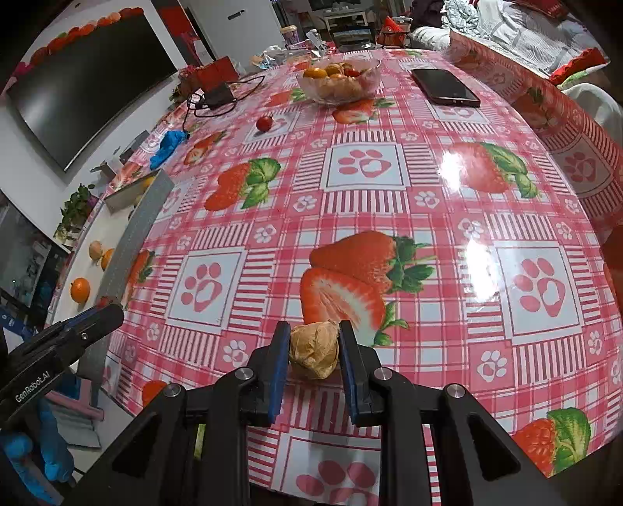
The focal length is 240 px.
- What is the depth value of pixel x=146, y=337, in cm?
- That's 17.1cm.
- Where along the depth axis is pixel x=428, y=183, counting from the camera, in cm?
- Roughly 16.9cm from the viewpoint.
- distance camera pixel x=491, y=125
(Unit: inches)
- 7.4in.
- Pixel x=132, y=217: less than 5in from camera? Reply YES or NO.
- NO
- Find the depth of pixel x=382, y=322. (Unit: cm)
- That's 12.9cm.
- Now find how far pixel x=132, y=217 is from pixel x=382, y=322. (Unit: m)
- roughly 0.287m
